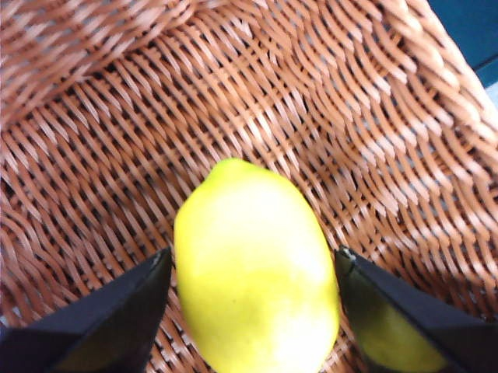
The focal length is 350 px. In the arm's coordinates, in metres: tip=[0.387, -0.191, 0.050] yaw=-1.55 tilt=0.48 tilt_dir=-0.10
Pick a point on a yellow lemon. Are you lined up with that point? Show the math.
Yellow lemon: at (254, 304)
Where the gripper would land: (254, 258)
Gap right in the image: about -0.002 m
Gap up in the image: about -0.012 m
Image right, in the arm's axes = (cos(yaw), sin(yaw)) = (cos(-1.55), sin(-1.55)) = (0.021, -1.000)
Image up, in the arm's axes = (-sin(yaw), cos(yaw)) = (1.000, 0.021)
Move = gap right * image right + gap up * image up = -0.002 * (0.021, -1.000) + (-0.012) * (1.000, 0.021) = (-0.012, 0.002) m
Target = tip + move = (0.387, -0.191) + (-0.012, 0.002) = (0.375, -0.189) m
Distance to move = sqrt((-0.012)^2 + 0.002^2) = 0.012 m
Lined up (within 0.02 m)? 0.012 < 0.02, so yes
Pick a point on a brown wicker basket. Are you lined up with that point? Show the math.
Brown wicker basket: at (350, 116)
Where the gripper would land: (254, 258)
Gap right in the image: about 0.041 m
Gap up in the image: about 0.059 m
Image right, in the arm's axes = (cos(yaw), sin(yaw)) = (cos(-1.55), sin(-1.55)) = (0.021, -1.000)
Image up, in the arm's axes = (-sin(yaw), cos(yaw)) = (1.000, 0.021)
Move = gap right * image right + gap up * image up = 0.041 * (0.021, -1.000) + 0.059 * (1.000, 0.021) = (0.060, -0.040) m
Target = tip + move = (0.387, -0.191) + (0.060, -0.040) = (0.447, -0.231) m
Distance to move = sqrt(0.060^2 + (-0.040)^2) = 0.072 m
Lined up (within 0.02 m)? 0.072 >= 0.02, so no
